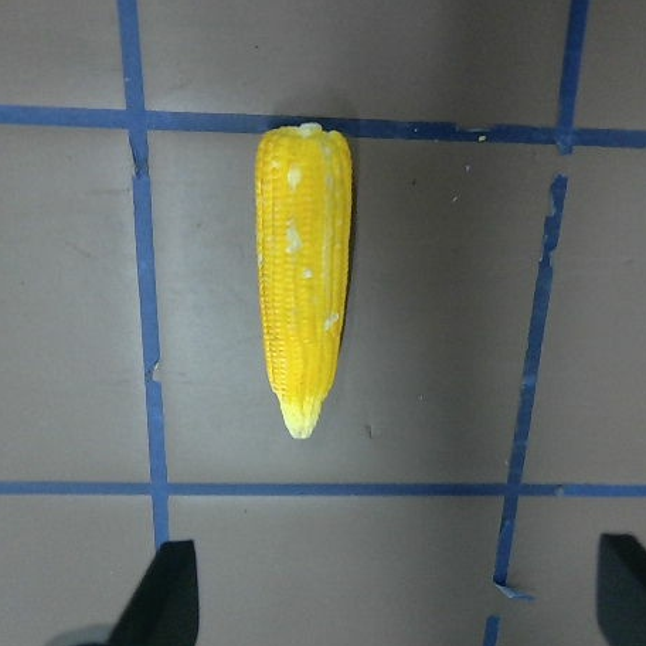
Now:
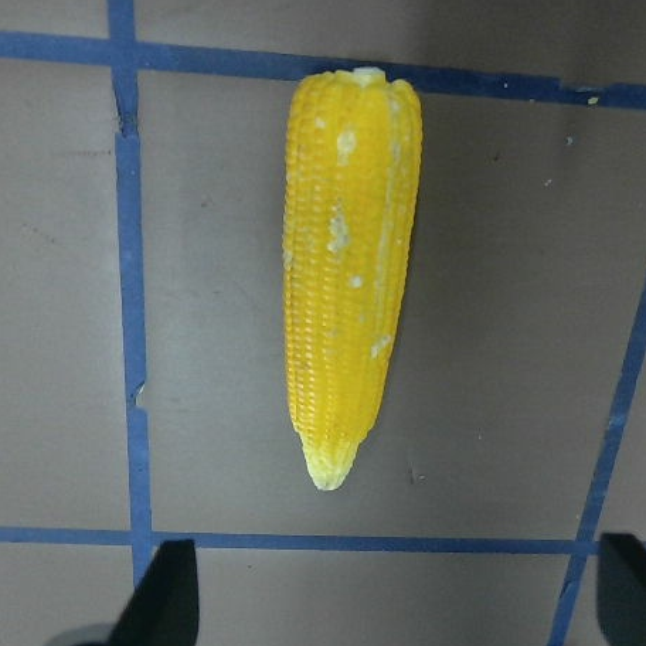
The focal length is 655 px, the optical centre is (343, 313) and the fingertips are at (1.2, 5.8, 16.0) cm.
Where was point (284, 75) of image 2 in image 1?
[253, 130]
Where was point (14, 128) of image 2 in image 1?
[59, 175]
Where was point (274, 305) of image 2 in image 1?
[253, 297]
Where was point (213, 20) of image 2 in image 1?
[200, 93]
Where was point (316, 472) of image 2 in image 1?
[291, 424]
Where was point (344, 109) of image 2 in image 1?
[291, 154]
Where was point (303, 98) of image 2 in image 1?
[264, 147]
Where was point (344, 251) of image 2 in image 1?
[298, 252]
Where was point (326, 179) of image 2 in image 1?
[282, 202]
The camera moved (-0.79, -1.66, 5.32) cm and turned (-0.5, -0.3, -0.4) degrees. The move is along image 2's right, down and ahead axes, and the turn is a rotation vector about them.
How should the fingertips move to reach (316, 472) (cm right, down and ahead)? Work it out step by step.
Same point in image 1: (291, 424)
Lens distortion: small
With the camera's turn undone = (291, 424) rotated by (0.5, 0.3, 0.4) degrees = (294, 418)
Shift in y = 418 − 472 = -54 px
Pixels from centre = 418 − 313 = 105 px
Depth = (focal length × move down − pixels from centre × move ahead) ÷ shift = (655 × (-1.66) − 105 × 5.32) ÷ (-54) = (-1087.3 − 558.6) ÷ (-54) = -1645.9 ÷ (-54) = 30.5 cm
Right of the camera = (x − centre x) × depth ÷ focal length = (316 − 343) × 30.5 ÷ 655 = -1.3 cm
Down from the camera = (y − centre y) × depth ÷ focal length = (472 − 313) × 30.5 ÷ 655 = 7.4 cm
From the fingertips = (right, down, depth) − fingertips = (-1.3, 7.4, 30.5) − (1.2, 5.8, 16.0) = (-2.5, 1.6, 14.5) cm
Would the fingertips close on that exact spot? no
